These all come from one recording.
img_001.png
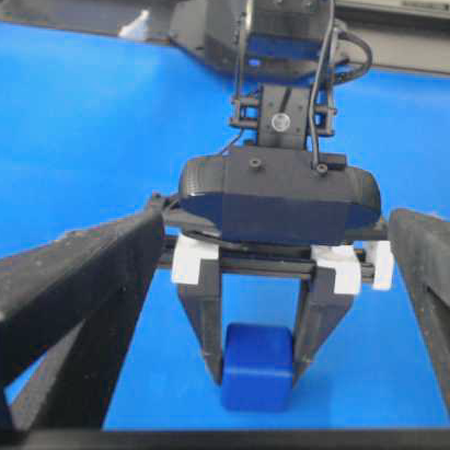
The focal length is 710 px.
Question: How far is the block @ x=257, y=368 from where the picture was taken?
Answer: 41.0 cm

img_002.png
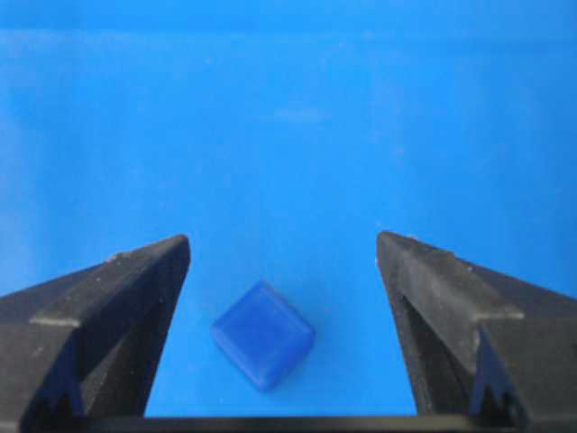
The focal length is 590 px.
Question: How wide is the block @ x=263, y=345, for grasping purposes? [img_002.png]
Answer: 4.0 cm

